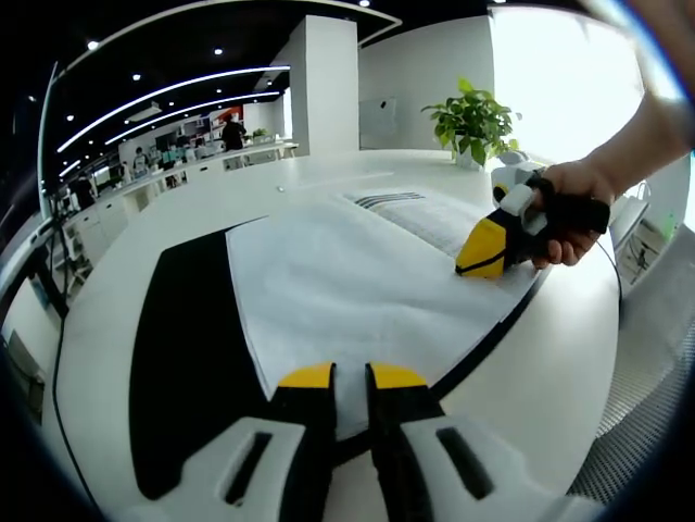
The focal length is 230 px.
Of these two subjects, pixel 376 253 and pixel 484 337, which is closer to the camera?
pixel 484 337

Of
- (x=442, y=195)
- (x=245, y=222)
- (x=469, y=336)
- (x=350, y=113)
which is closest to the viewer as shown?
(x=469, y=336)

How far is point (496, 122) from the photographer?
0.578 metres

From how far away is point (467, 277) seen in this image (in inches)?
6.89

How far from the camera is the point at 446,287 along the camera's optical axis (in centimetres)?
16.8

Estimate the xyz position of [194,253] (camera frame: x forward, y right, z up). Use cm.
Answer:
(24.3, -19.8, 0.8)

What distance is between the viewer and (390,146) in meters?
3.095

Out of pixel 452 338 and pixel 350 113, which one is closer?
pixel 452 338

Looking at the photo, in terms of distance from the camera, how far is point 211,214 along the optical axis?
14.45 inches

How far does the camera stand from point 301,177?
55.7 centimetres

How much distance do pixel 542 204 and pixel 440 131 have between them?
80.4 centimetres

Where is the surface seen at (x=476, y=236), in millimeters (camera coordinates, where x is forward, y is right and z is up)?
(166, 103, 20)

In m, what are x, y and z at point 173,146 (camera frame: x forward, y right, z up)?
(3.553, -4.055, 2.613)

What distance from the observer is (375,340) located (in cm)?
13.5

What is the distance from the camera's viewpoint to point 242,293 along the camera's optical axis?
0.179 metres

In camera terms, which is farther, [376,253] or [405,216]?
[405,216]

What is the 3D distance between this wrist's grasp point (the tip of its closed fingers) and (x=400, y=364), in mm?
26

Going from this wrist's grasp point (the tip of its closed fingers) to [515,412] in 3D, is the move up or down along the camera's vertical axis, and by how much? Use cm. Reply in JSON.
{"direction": "down", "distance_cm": 2.9}

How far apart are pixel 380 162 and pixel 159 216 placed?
0.712 metres

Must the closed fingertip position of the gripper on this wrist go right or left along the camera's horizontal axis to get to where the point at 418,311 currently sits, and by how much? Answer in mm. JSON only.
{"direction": "right", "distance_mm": 44}

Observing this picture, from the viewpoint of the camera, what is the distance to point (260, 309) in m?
0.163

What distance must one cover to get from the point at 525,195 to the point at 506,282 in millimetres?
78

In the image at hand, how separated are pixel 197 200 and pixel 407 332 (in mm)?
579

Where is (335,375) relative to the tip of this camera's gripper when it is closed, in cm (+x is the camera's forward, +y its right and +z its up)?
(0.0, -1.2, -0.5)

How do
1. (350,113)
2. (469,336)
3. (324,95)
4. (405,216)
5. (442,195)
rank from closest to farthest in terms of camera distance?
1. (469,336)
2. (405,216)
3. (442,195)
4. (324,95)
5. (350,113)

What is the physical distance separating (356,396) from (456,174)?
2.278 feet

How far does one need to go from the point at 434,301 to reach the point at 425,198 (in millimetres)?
246
